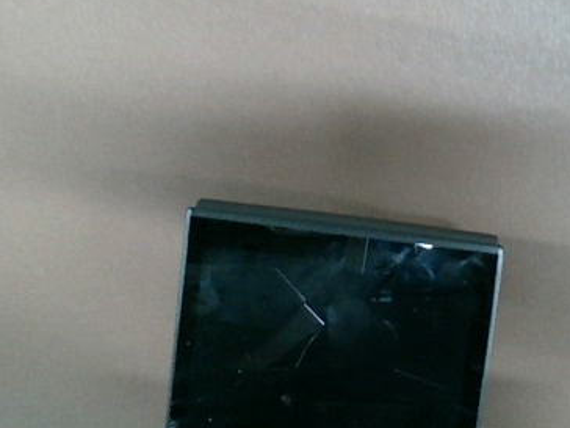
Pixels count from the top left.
The camera's distance to the phone @ (334,356) comes out to 13.3 cm.
The depth at the spot at pixel (104,217) is 18.7 cm.
The spot at pixel (227,36) has a depth from the camera of 16.6 cm.
